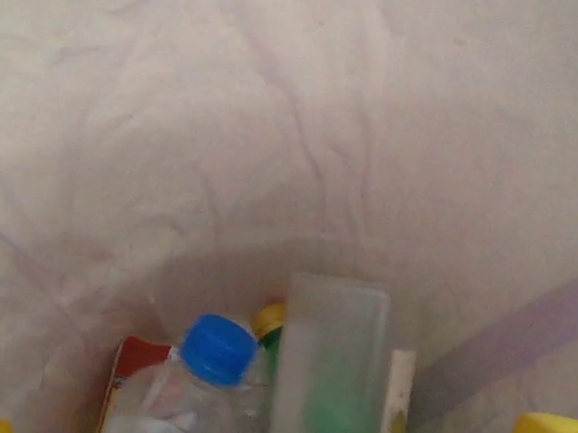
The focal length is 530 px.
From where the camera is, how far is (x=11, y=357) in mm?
225

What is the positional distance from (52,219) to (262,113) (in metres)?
0.10

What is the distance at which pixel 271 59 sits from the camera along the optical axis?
7.53 inches

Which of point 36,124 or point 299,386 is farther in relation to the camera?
point 299,386

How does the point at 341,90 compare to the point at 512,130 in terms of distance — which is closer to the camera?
the point at 512,130

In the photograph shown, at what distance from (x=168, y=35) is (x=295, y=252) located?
144 millimetres

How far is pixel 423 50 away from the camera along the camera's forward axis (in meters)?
0.18

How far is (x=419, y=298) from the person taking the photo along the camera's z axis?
0.871ft

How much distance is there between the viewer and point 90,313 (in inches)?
10.49

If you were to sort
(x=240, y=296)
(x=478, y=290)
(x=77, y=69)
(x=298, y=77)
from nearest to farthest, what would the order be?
(x=77, y=69) < (x=298, y=77) < (x=478, y=290) < (x=240, y=296)

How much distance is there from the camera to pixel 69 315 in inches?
9.93

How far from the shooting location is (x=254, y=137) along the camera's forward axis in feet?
0.73

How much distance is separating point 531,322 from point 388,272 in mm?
77

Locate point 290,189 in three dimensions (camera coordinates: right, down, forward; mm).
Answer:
(0, -12, 247)

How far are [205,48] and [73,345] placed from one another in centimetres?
17.3

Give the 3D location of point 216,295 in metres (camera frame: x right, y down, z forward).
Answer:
(-0.045, 0.049, 0.323)

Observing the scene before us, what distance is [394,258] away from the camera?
0.842 ft

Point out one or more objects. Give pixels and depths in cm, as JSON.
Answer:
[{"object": "pink-lined bin", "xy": [221, 128], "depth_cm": 21.5}]
